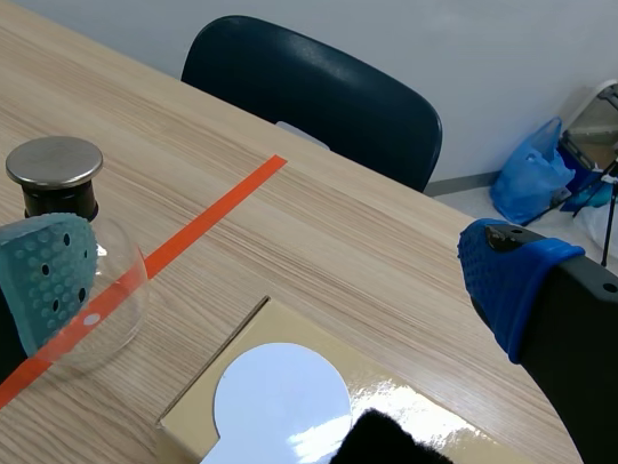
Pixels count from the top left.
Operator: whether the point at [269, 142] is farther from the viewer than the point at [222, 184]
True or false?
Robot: true
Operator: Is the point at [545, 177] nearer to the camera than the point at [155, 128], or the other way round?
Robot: the point at [155, 128]
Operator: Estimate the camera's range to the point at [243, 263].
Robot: about 44.1cm
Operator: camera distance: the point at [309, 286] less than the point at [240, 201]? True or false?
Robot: true
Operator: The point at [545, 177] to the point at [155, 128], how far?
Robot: about 164.9cm
